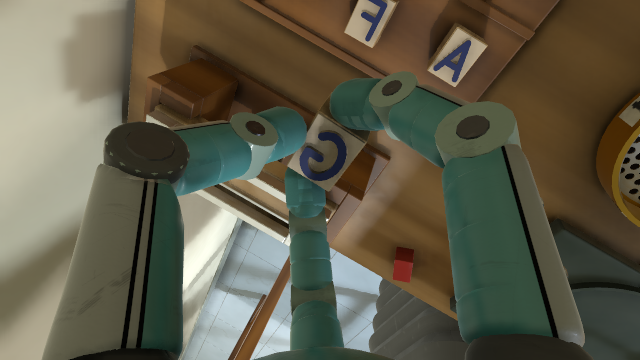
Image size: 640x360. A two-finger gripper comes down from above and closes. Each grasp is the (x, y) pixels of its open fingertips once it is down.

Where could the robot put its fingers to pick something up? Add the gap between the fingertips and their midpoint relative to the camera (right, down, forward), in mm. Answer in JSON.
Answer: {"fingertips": [[384, 256], [423, 264]], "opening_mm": 40, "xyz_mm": [88, 85, 339]}

